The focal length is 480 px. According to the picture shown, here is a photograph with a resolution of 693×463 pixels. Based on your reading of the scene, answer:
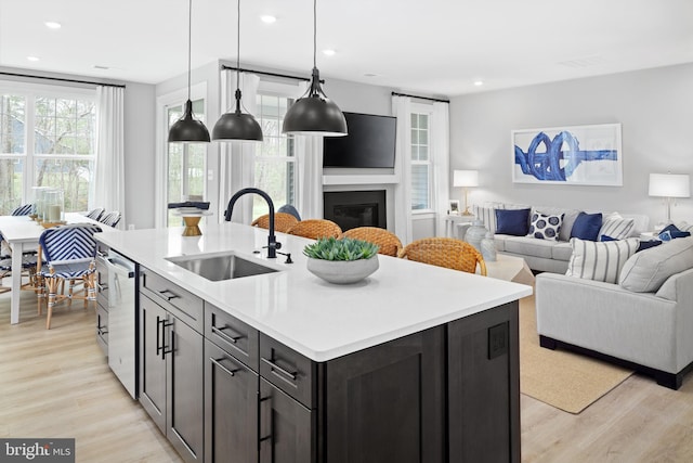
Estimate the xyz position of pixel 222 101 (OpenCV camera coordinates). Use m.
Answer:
(-1.40, -1.47, 5.48)

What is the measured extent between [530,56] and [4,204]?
6602 millimetres

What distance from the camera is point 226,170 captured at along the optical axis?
5.57m

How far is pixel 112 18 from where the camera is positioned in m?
4.12

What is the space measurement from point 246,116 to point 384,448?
2330 mm

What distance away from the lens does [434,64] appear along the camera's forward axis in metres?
5.83

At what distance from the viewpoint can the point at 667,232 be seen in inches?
159

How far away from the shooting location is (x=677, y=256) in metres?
3.08

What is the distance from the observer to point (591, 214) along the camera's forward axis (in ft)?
19.8

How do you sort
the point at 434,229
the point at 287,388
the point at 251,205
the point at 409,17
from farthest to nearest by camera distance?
the point at 434,229, the point at 251,205, the point at 409,17, the point at 287,388

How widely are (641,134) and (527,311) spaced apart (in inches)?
120

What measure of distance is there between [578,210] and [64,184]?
6856 mm

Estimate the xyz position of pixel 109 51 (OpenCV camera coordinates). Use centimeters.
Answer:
(-252, -191, 516)

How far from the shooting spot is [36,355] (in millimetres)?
3551

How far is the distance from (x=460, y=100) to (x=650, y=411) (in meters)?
6.18

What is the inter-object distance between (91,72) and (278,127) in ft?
8.26

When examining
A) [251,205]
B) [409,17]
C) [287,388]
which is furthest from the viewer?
[251,205]

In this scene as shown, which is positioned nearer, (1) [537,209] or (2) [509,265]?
(2) [509,265]

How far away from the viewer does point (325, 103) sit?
7.59 ft

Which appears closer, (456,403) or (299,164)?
(456,403)

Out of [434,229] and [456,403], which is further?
[434,229]

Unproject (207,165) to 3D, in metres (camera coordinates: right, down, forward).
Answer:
(-1.65, -0.78, 5.75)

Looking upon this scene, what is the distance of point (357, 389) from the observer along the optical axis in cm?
137
